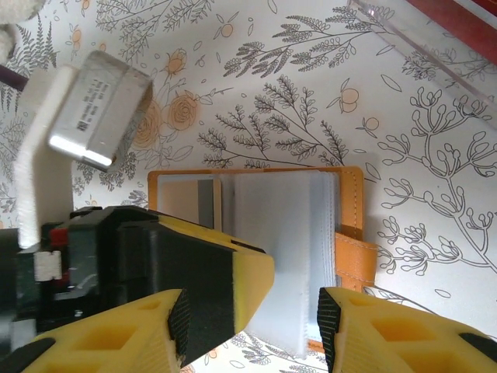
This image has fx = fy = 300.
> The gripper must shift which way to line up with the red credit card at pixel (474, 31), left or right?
For the red credit card at pixel (474, 31), it's right.
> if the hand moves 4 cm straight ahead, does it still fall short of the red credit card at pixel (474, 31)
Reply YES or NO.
YES
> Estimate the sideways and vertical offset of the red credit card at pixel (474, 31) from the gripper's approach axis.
To center the red credit card at pixel (474, 31) on the tool axis, the gripper moves 9.6 cm to the right and 7.7 cm up.
